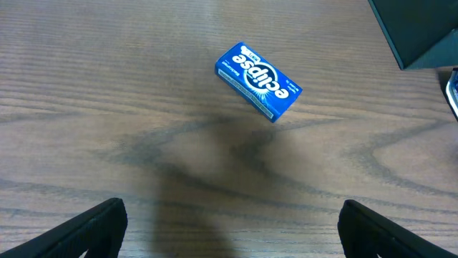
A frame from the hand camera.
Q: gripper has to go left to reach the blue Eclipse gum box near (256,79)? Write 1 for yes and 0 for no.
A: 0
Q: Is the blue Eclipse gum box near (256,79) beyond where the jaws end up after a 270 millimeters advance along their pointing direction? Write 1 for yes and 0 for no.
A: 0
